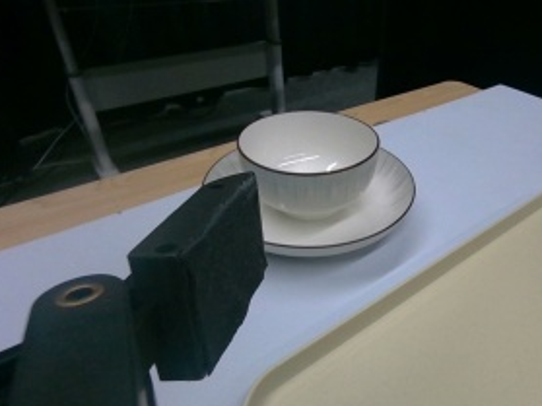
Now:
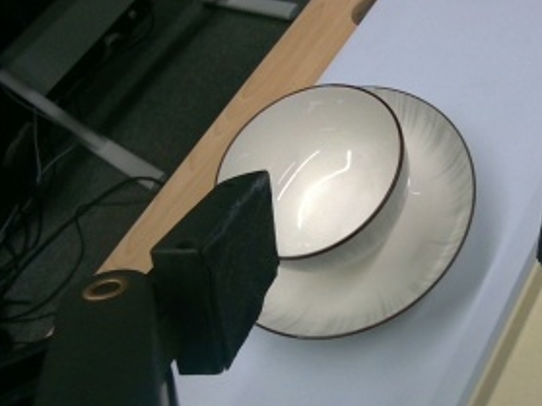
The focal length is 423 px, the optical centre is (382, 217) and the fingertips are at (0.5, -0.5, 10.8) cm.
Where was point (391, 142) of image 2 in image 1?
[368, 146]
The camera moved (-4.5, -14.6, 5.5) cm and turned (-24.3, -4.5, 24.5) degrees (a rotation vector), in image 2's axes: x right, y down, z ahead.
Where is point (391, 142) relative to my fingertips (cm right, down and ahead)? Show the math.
Match in image 1: (368, 146)
Lens distortion: small
With the camera's turn undone = (368, 146) rotated by (24.3, 4.5, -24.5) degrees = (325, -52)
Disparity in y = -52 - 142 = -194 px
Pixels from centre = -52 - 217 = -269 px
Depth = (focal length * move down - pixels from centre * move ahead) / disparity = (423 * (-14.6) - (-269) * 5.5) / (-194) = (-6175.8 - (-1479.5)) / (-194) = -4696.3 / (-194) = 24.2 cm
Right of the camera = (x - centre x) * depth / focal length = (391 - 382) * 24.2 / 423 = 0.5 cm
Down from the camera = (y - centre y) * depth / focal length = (142 - 217) * 24.2 / 423 = -4.3 cm
From the fingertips = (right, down, depth) - fingertips = (0.5, -4.3, 24.2) - (0.5, -0.5, 10.8) = (0.0, -3.8, 13.4) cm
Between the fingers? no
